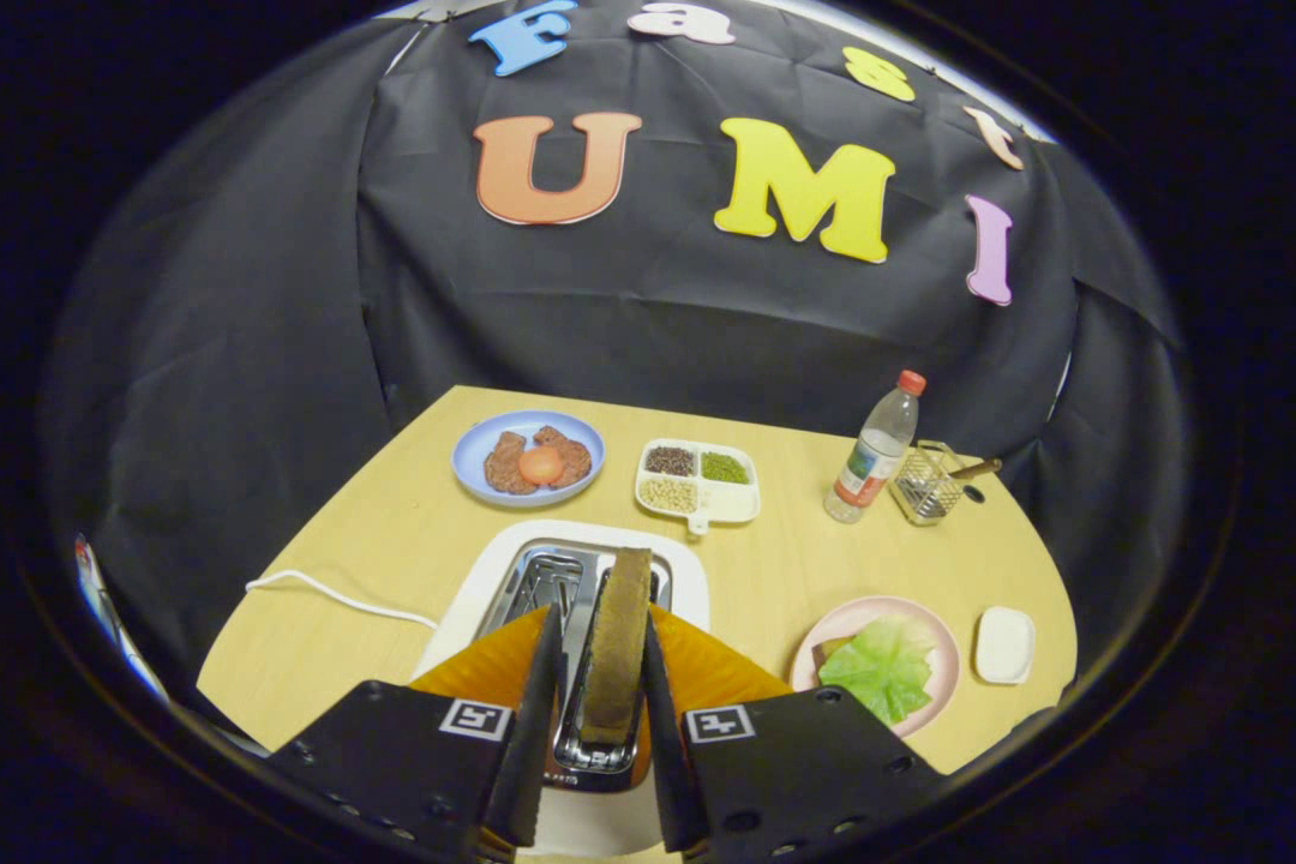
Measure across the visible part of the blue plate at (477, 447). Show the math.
Actual size ≈ 21.2 cm
Edges: (451, 458), (604, 458)
Apparent size = 604 - 451 = 153 px
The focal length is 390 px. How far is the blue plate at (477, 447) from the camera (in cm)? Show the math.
Distance from the camera = focal length · actual size / apparent size = 390 · 21.2 / 153 = 54.0 cm
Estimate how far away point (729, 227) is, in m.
0.586
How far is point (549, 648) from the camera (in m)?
0.104
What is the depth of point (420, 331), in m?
0.728
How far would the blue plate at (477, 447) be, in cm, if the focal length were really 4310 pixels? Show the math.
Distance from the camera = focal length · actual size / apparent size = 4310 · 21.2 / 153 = 597.2 cm
